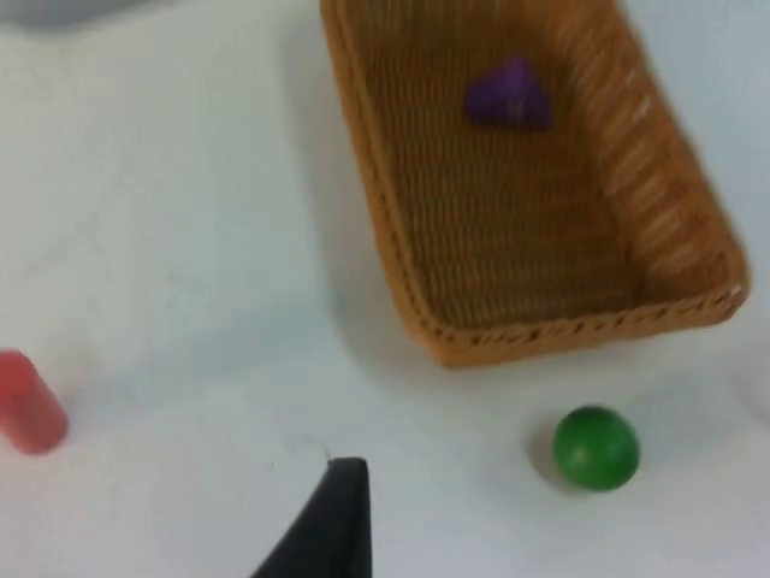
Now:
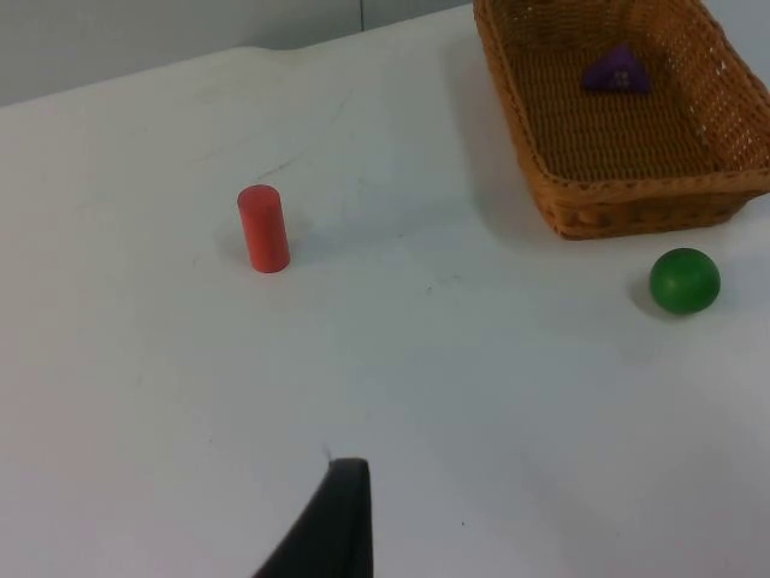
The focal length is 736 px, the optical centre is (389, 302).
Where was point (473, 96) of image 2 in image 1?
[325, 126]
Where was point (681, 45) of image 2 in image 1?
[589, 62]
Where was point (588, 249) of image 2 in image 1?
[478, 380]
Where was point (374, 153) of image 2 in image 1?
[191, 226]
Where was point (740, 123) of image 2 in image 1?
[663, 197]
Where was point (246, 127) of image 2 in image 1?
out of view
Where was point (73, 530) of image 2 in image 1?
out of view
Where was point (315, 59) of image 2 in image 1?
[103, 59]
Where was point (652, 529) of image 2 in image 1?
out of view
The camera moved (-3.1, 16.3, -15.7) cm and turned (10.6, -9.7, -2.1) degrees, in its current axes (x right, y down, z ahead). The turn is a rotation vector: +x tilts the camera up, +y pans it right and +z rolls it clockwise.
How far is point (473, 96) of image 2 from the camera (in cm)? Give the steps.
In image 1: (325, 126)
Lens distortion: small
With the camera's turn undone = (325, 126) rotated by (-10.6, 9.7, 2.1) degrees = (454, 266)
Disparity in y = 266 − 96 = 170 px
Pixels from centre = 266 − 302 = -36 px
Depth = (focal length × move down − pixels from centre × move ahead) / disparity = (736 × 16.3 − (-36) × (-15.7)) / 170 = (11996.8 − 565.2) / 170 = 11431.6 / 170 = 67.2 cm
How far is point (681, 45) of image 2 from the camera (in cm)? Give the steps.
In image 1: (589, 62)
Lens distortion: small
With the camera's turn undone = (589, 62) rotated by (-10.6, 9.7, 2.1) degrees = (726, 206)
Disparity in y = 206 − 45 = 161 px
Pixels from centre = 206 − 302 = -96 px
Depth = (focal length × move down − pixels from centre × move ahead) / disparity = (736 × 16.3 − (-96) × (-15.7)) / 161 = (11996.8 − 1507.2) / 161 = 10489.6 / 161 = 65.2 cm
